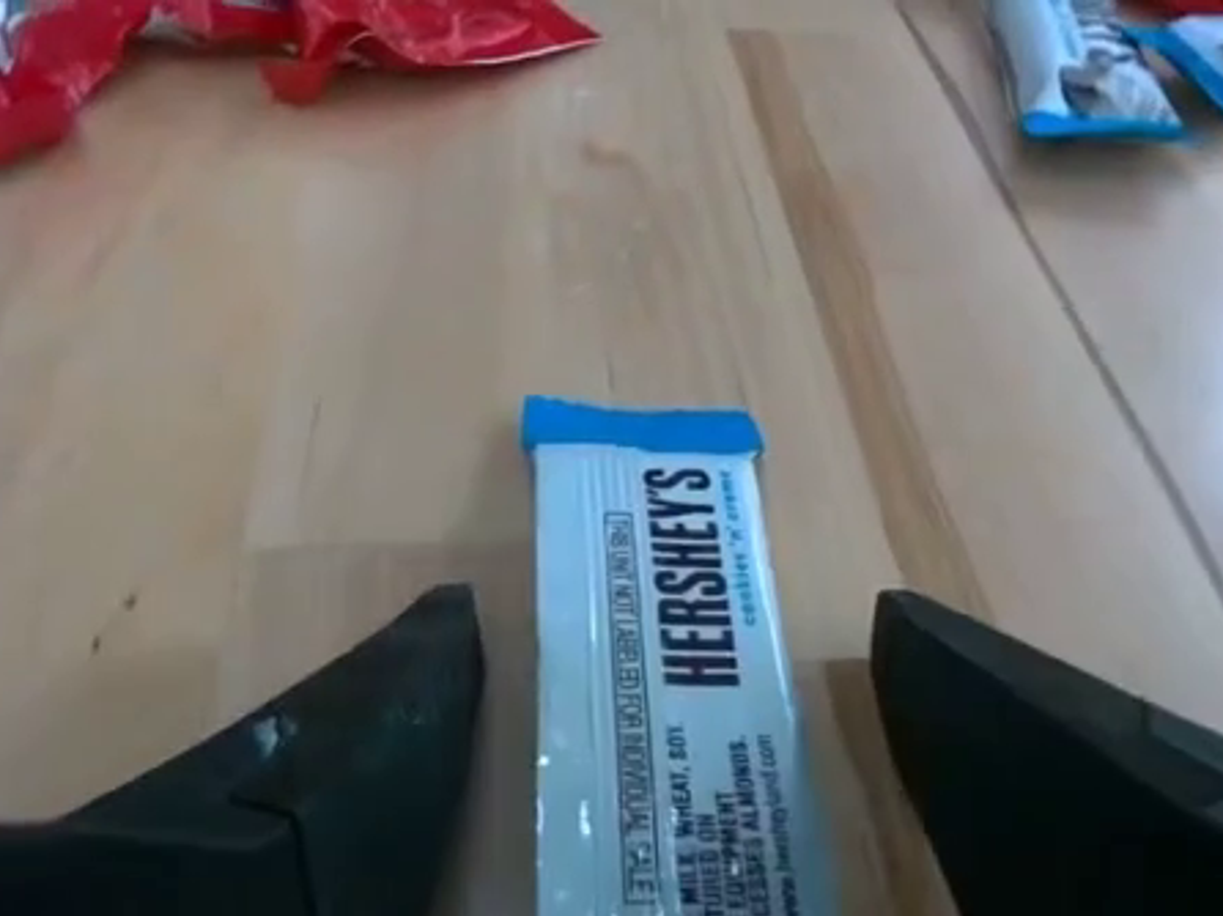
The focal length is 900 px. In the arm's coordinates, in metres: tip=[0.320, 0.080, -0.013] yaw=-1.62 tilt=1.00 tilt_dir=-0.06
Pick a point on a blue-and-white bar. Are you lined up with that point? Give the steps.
Blue-and-white bar: pixel (662, 684)
Spot straight below the gripper: (695, 638)
Gap right in the image ≈ -0.005 m
Gap up in the image ≈ -0.005 m
Image right, in the arm's axes = (cos(yaw), sin(yaw)) = (cos(-1.62), sin(-1.62)) = (-0.049, -0.999)
Image up, in the arm's axes = (-sin(yaw), cos(yaw)) = (0.999, -0.049)
Move = gap right × image right + gap up × image up = -0.005 × (-0.049, -0.999) + (-0.005) × (0.999, -0.049) = (-0.005, 0.005) m
Target = tip + move = (0.320, 0.080) + (-0.005, 0.005) = (0.315, 0.085) m
Distance to move = √((-0.005)² + 0.005²) = 0.007 m
Lined up (within 0.02 m)? 0.007 < 0.02, so yes
